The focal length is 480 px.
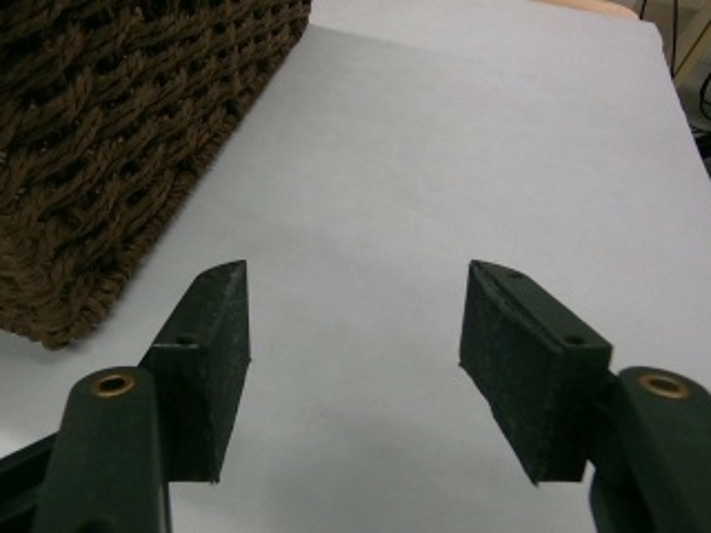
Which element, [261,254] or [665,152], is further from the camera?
[665,152]

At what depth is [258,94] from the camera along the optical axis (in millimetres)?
250

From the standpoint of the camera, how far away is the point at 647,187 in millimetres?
239

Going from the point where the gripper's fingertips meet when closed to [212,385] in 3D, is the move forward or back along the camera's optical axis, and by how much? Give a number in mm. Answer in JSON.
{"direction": "back", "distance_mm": 42}

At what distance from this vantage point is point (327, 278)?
178mm

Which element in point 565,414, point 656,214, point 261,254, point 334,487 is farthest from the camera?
point 656,214

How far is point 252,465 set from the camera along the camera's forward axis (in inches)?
5.16

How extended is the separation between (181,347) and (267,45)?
0.712ft

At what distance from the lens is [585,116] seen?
0.912 ft

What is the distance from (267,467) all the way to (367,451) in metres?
0.028

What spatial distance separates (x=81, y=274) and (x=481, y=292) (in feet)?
0.379

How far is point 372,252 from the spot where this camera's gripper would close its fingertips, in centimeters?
7.9

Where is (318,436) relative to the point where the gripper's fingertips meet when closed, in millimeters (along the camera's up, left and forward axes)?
(-43, 10, 26)

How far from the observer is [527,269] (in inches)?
7.63

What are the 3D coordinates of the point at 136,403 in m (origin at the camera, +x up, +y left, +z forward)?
(-0.018, 0.028, 0.060)

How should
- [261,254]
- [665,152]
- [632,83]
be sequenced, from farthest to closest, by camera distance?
1. [632,83]
2. [665,152]
3. [261,254]

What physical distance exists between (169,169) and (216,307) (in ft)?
0.387

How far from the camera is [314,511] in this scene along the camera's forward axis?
12.5 cm

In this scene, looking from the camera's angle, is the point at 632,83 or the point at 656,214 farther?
the point at 632,83

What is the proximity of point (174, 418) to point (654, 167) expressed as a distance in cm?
26.2

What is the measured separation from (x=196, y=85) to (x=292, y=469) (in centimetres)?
14.1

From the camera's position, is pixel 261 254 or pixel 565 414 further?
pixel 261 254

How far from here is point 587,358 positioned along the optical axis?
0.237 feet

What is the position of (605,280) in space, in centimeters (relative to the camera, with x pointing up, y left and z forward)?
(-0.6, -9.6, 19.5)

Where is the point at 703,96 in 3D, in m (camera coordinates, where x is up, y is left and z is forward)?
(0.471, -0.959, 1.411)

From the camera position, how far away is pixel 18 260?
0.115 metres

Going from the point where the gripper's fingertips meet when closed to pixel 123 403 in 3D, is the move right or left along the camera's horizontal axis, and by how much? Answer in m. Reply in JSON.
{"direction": "left", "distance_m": 0.029}
